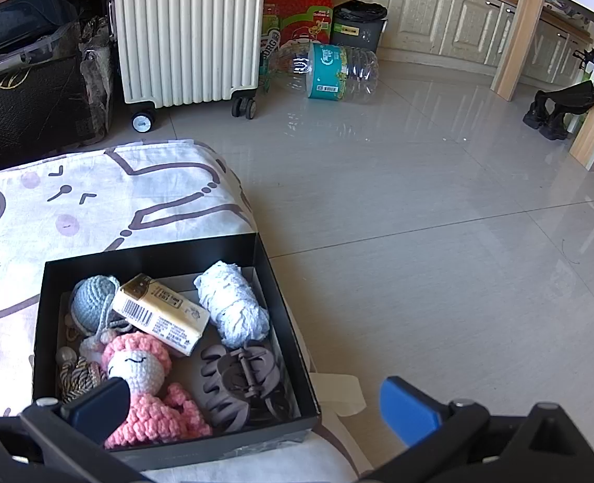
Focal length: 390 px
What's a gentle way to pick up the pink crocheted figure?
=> Grip it lightly around its soft body and lift slowly so the yarn doesn't snag or stretch.
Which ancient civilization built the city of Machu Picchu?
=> Machu Picchu was built by the Inca in the 15th century.
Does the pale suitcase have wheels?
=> Yes, it does.
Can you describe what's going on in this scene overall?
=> An open black box holding crocheted items, yarn, a claw hair clip and a small carton sits on a surface covered with patterned fabric. Behind it is a shiny tiled floor with a pale suitcase, a large clear plastic bottle and some cabinets. Two dark gripper jaws with blue pads reach in from the bottom edge.
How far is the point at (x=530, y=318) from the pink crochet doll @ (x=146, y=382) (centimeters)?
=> 69.5 cm.
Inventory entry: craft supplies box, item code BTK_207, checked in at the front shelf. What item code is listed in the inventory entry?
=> BTK_207
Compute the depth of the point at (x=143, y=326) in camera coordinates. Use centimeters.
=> 28.4 cm.
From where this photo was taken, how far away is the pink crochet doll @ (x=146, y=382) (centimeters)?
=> 25.6 cm.
